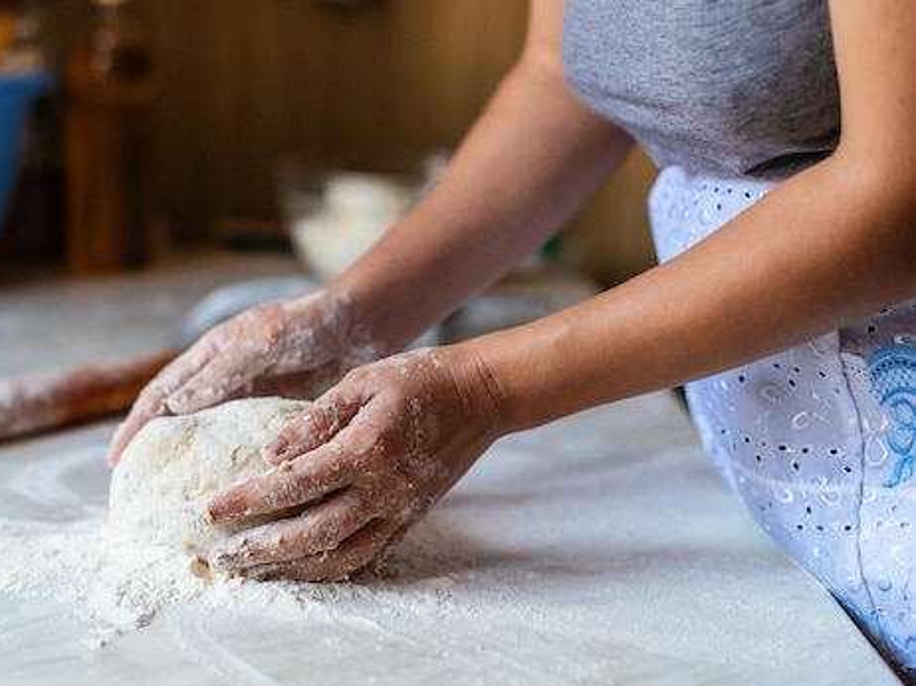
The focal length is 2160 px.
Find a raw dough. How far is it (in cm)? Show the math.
Position in the image: (191, 470)
Opposite edges: (119, 532), (276, 397)
Size in pixels = sqrt((276 - 119)^2 + (532 - 397)^2) = 207 px
Physical size: about 12.6 cm
Depth = focal length * physical size / size in pixels = 2160 * 12.6 / 207 = 131.5 cm
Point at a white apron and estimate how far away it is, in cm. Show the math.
Position in the image: (815, 435)
Opposite edges: (681, 169), (915, 685)
Size in pixels = sqrt((915 - 681)^2 + (685 - 169)^2) = 567 px
Physical size: about 34.1 cm
Depth = focal length * physical size / size in pixels = 2160 * 34.1 / 567 = 129.9 cm
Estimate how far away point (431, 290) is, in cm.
148.0
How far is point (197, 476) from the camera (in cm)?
130.9
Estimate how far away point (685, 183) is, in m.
1.408
